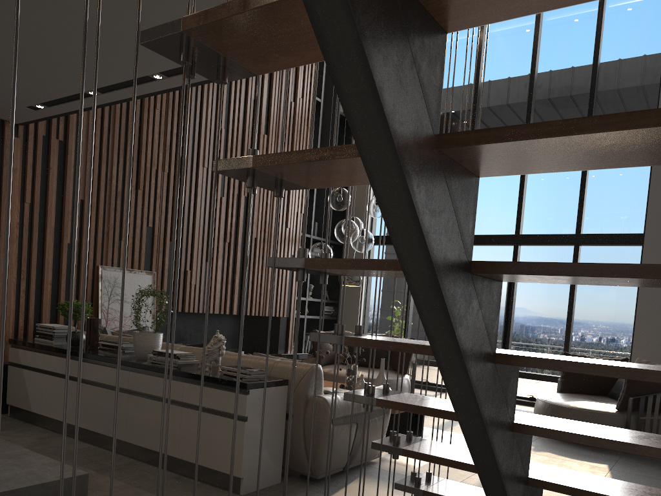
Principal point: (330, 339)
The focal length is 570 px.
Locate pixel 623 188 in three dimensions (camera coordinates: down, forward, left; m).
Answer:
(-2.09, 7.79, -4.03)

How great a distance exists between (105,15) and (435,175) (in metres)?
2.73

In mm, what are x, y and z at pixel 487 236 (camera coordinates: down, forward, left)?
(-1611, 8756, -2426)

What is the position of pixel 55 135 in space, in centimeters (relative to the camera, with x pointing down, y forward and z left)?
(-196, 544, 264)

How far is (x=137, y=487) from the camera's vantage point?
11.4 feet

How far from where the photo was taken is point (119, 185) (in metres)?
6.08

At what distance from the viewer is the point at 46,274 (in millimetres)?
5497

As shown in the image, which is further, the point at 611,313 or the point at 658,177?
the point at 611,313

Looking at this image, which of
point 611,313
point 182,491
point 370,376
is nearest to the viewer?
point 182,491

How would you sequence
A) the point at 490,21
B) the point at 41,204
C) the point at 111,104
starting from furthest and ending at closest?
1. the point at 41,204
2. the point at 111,104
3. the point at 490,21

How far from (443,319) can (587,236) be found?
7616 millimetres

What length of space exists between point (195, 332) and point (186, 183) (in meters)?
2.03

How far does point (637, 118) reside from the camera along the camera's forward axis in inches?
36.1

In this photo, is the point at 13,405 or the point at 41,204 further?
the point at 41,204

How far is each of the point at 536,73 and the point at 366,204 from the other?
3230 mm

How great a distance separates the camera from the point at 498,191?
8.76 m

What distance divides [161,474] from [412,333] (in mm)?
6417

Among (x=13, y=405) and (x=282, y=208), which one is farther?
(x=282, y=208)

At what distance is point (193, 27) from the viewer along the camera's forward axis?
1157 millimetres

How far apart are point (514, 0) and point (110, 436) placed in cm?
400

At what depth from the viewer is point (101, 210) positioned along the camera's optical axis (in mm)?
5922

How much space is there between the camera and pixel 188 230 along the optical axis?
6.93m

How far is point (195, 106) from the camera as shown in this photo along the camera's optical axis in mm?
6843
